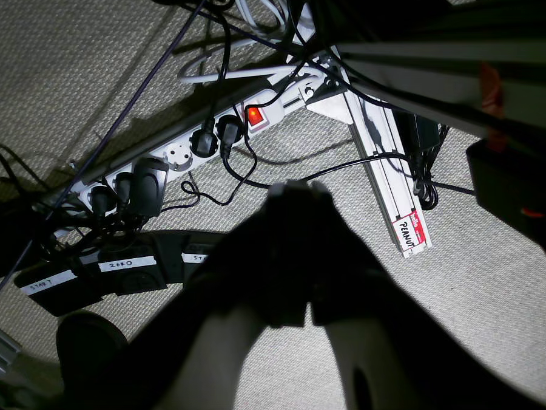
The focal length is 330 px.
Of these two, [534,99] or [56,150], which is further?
[56,150]

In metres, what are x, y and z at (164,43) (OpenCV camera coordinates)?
(-0.153, -0.228, 0.481)

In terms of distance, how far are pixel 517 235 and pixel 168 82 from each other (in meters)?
0.799

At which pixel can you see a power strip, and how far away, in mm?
[192, 150], 457 mm

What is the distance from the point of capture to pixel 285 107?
47.4 cm

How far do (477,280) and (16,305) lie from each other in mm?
1001

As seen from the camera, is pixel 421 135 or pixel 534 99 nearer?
pixel 534 99

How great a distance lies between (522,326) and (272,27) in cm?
98.8

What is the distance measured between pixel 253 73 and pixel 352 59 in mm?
141

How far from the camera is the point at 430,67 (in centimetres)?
21.9

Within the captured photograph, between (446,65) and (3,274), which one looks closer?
(446,65)

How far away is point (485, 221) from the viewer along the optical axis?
0.703 meters

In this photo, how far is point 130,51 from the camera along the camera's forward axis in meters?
0.484

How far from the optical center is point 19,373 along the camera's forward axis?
74.0 cm

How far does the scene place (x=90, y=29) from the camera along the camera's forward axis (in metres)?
0.469

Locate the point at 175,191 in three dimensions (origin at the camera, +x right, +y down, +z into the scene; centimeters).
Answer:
(-16.7, -2.4, 58.5)

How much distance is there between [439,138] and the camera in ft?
1.750

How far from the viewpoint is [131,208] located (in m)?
0.477
